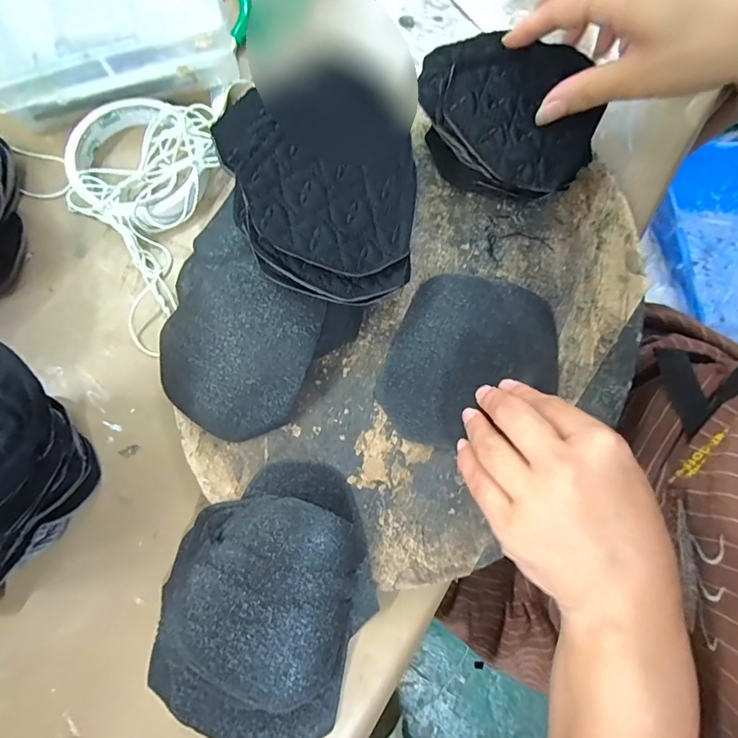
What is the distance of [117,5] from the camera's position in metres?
0.270

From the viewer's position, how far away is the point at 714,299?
1.060 m

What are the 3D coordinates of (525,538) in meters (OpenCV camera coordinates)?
(0.071, 0.077, 0.198)

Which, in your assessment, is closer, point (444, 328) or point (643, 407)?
point (444, 328)

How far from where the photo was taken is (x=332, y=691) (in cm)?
24.8

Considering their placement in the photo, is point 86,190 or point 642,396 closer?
point 86,190

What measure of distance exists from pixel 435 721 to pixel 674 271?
1.051 metres

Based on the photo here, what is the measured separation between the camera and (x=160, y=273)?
11.57 inches

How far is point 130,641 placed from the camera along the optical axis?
0.251 meters

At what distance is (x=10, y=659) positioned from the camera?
244 millimetres

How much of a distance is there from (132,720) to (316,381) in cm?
21.6

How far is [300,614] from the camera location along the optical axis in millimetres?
236

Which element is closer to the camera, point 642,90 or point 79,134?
point 642,90

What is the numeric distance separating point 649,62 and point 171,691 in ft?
1.432

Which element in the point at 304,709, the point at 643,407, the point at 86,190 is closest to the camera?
the point at 304,709

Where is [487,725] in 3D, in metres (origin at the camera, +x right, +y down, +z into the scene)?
(0.239, 0.717, 0.873)

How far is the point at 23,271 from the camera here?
11.31 inches

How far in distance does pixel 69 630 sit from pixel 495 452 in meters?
0.261

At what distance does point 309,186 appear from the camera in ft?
0.813

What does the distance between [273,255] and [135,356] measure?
120 millimetres

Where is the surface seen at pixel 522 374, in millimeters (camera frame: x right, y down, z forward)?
(98, 4, 278)

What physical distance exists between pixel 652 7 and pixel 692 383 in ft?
0.765

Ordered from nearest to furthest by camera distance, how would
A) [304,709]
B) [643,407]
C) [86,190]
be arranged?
[304,709] → [86,190] → [643,407]
